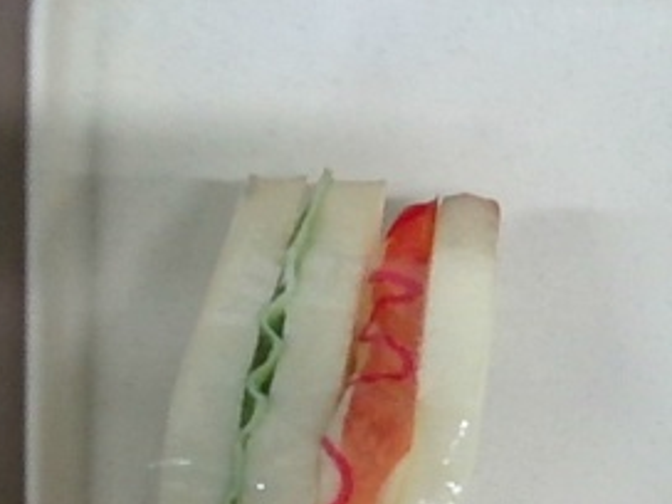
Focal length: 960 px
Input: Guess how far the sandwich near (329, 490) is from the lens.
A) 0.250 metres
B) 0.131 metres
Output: B
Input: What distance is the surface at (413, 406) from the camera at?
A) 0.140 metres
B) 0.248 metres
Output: A
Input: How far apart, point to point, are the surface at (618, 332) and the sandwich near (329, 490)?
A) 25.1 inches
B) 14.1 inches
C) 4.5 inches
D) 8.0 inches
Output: C
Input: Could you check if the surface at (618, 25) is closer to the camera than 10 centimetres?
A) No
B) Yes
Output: A
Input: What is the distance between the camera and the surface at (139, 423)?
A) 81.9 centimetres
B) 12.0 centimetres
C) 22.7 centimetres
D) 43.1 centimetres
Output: C
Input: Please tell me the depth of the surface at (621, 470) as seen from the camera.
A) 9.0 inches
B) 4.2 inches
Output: A
